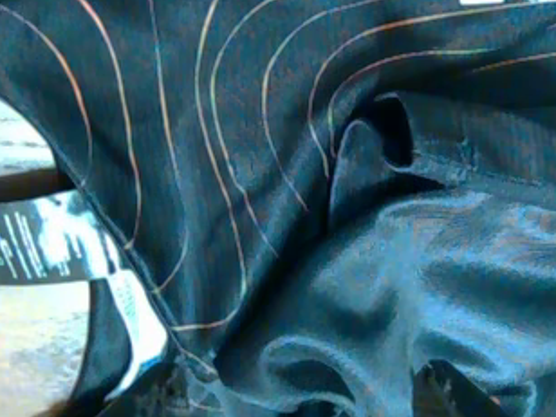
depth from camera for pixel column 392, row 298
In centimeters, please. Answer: 17.7
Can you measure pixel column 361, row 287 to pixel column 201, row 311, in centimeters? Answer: 4.6
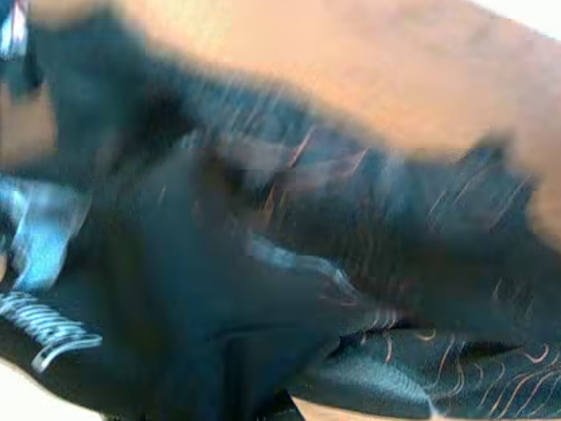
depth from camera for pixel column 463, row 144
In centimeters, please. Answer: 59.7
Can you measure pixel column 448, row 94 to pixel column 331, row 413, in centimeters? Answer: 43.1
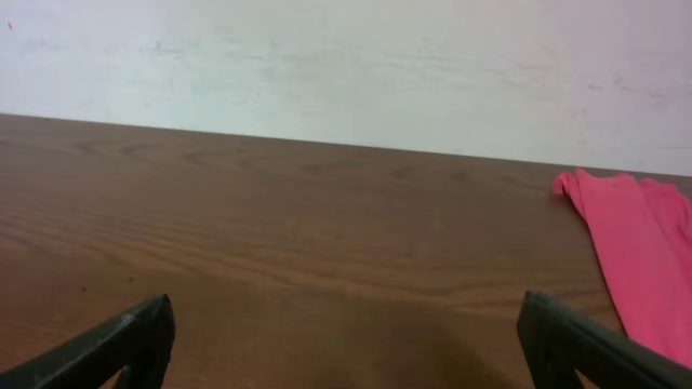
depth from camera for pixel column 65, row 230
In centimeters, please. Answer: 38.1
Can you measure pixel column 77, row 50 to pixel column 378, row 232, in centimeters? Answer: 61.5
